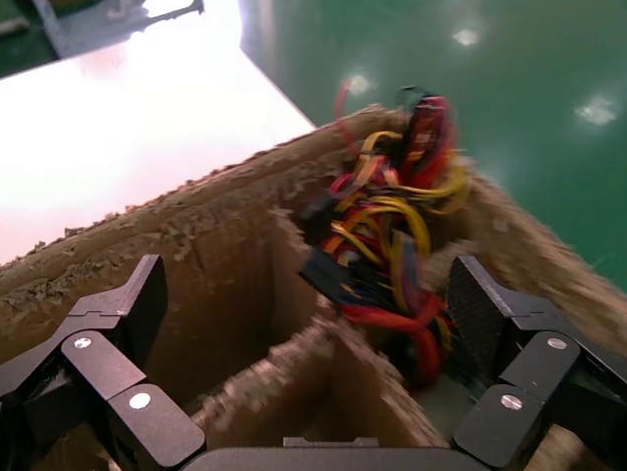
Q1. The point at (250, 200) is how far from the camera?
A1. 29.4 cm

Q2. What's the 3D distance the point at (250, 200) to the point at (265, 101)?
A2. 47.9 cm

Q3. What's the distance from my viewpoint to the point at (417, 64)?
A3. 177.0 cm

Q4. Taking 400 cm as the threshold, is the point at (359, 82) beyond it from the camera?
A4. no

